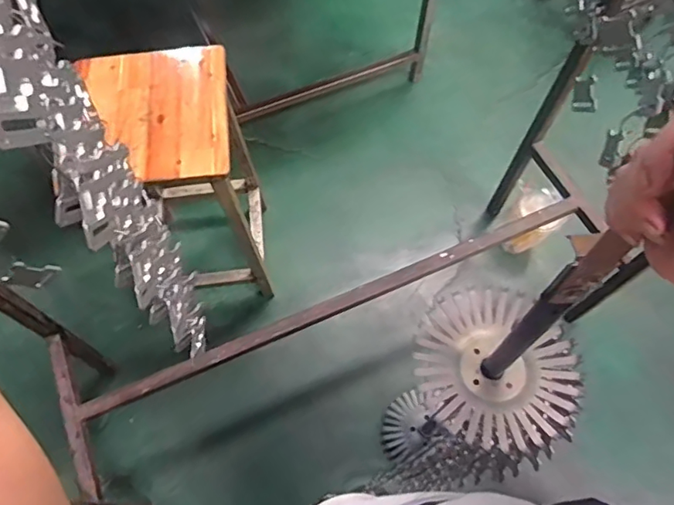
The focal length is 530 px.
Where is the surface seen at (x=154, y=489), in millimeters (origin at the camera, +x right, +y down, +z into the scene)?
(-432, 561, 1234)

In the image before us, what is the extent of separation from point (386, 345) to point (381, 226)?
0.367 m

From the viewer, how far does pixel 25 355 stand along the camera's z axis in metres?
1.333

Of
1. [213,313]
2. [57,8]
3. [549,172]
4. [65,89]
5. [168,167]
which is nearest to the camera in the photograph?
[65,89]

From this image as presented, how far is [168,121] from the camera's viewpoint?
96.1cm

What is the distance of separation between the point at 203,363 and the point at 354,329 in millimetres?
453

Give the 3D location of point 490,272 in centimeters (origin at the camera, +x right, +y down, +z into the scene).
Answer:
(45.1, 5.8, 159.6)

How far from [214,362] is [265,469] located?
41.9cm

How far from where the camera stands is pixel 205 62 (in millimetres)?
1023

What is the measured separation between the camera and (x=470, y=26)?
1789 millimetres

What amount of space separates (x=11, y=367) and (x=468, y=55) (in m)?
1.664

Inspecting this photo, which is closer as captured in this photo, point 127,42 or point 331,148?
point 331,148

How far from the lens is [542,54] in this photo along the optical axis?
191.5 centimetres

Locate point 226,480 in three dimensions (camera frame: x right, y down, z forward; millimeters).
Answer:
(-275, 565, 1302)

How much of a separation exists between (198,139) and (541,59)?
145.3 cm

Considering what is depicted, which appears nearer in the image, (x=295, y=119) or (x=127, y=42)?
(x=295, y=119)

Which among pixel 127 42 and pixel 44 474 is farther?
pixel 127 42

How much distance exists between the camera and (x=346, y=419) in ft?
4.297

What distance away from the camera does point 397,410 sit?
1282 mm

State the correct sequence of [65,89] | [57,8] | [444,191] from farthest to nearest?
[57,8] > [444,191] > [65,89]

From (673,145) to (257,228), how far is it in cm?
120.3

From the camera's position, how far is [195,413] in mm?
1320

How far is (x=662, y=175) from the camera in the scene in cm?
28.5
